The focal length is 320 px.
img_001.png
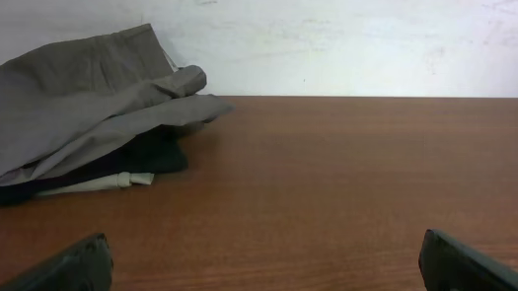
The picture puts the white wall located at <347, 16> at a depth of 22.1 inches.
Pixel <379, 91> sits 25.3 inches from the camera.
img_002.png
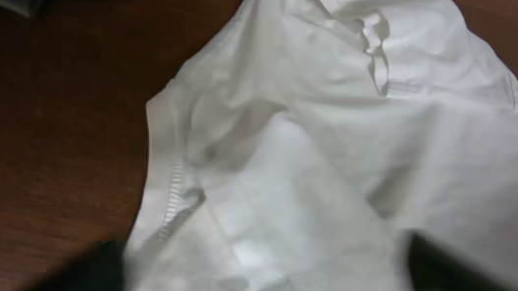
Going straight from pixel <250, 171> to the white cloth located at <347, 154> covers 2.7 inches.
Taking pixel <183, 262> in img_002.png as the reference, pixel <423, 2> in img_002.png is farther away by 2.3 inches.
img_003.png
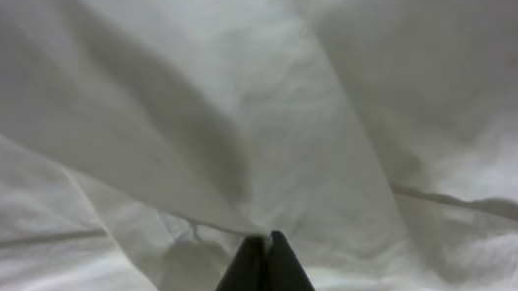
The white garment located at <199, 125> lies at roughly 3.8 inches from the camera.
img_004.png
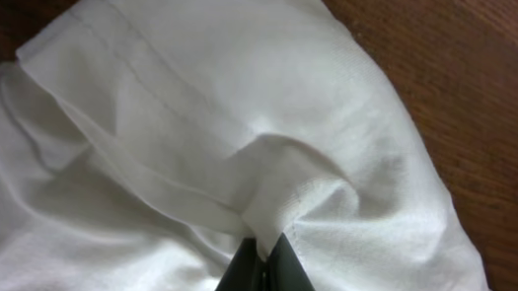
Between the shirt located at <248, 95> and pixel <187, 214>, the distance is 1.7 inches.
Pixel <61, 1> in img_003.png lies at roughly 2.9 inches from the camera.
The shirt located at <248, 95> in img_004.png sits 4.0 inches from the camera.
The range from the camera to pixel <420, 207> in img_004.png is 4.7 inches.
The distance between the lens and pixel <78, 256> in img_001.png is 3.2 inches.
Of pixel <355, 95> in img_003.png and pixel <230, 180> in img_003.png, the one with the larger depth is pixel <355, 95> in img_003.png.
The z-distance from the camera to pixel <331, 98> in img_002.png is 9.0 inches.
